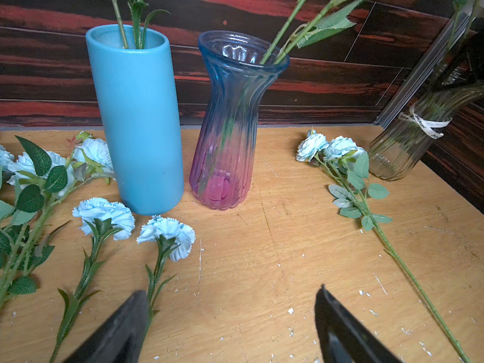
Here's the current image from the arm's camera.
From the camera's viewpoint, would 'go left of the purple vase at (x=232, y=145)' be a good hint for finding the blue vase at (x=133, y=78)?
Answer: yes
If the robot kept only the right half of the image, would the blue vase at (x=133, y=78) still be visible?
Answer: no
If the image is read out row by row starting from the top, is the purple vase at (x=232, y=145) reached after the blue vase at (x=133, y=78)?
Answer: yes
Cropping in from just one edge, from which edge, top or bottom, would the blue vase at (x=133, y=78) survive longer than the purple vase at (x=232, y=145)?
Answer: bottom
